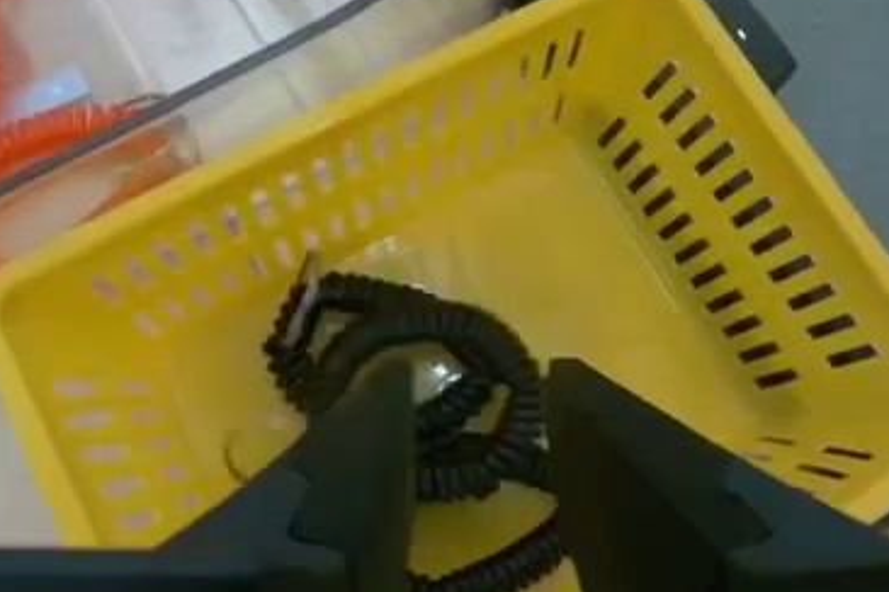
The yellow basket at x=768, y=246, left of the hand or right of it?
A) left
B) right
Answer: B) right
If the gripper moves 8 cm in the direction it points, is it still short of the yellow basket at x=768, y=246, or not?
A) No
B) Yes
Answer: A) No
